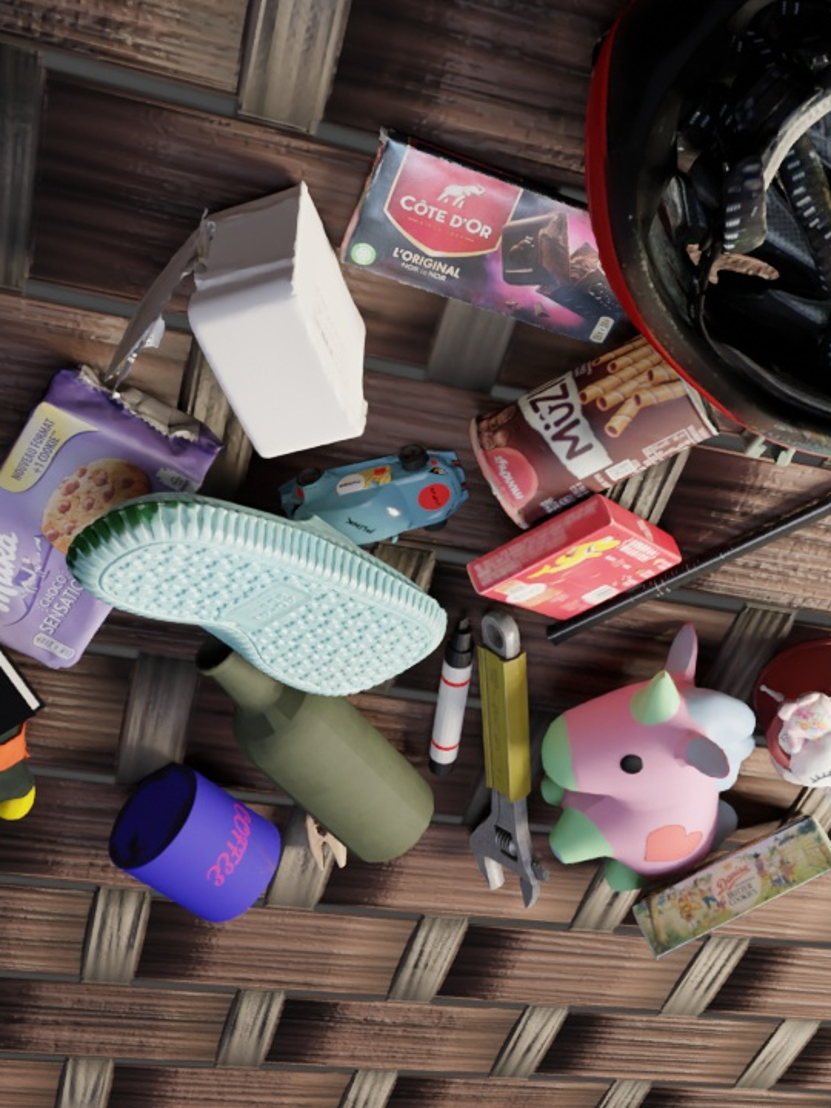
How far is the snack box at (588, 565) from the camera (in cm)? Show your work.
Endpoints: (492, 600), (649, 521)
Actual span ≈ 10.4 cm
Apparent span = √((649 - 492)² + (600 - 521)²) = 176 px
Focal length ≈ 1410 px
Distance = focal length × actual span / apparent span = 1410 × 10.4 / 176 = 83.3 cm
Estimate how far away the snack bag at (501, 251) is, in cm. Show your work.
Endpoints: (350, 219), (626, 317)
Actual span ≈ 15.1 cm
Apparent span = √((626 - 350)² + (317 - 219)²) = 293 px
Distance = focal length × actual span / apparent span = 1410 × 15.1 / 293 = 72.7 cm
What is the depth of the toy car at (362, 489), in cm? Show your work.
Endpoints: (286, 515), (465, 472)
Actual span ≈ 10.8 cm
Apparent span = √((465 - 286)² + (515 - 472)²) = 184 px
Distance = focal length × actual span / apparent span = 1410 × 10.8 / 184 = 82.8 cm
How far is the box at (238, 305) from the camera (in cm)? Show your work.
Endpoints: (268, 195), (266, 458)
Actual span ≈ 12.9 cm
Apparent span = √((268 - 266)² + (458 - 195)²) = 263 px
Distance = focal length × actual span / apparent span = 1410 × 12.9 / 263 = 69.2 cm
